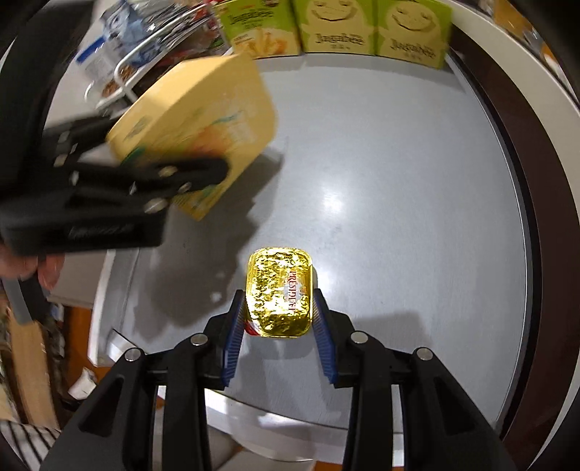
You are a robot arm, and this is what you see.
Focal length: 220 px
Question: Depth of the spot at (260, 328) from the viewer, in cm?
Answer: Estimated at 10.8 cm.

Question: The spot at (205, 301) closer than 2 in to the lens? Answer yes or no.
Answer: No

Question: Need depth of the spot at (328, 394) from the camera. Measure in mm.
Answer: Maybe 114 mm.

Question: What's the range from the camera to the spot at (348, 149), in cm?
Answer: Somewhere near 16.5 cm.

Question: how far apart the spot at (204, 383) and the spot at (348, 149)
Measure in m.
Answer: The distance is about 0.182 m.

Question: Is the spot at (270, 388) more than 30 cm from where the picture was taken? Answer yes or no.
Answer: No

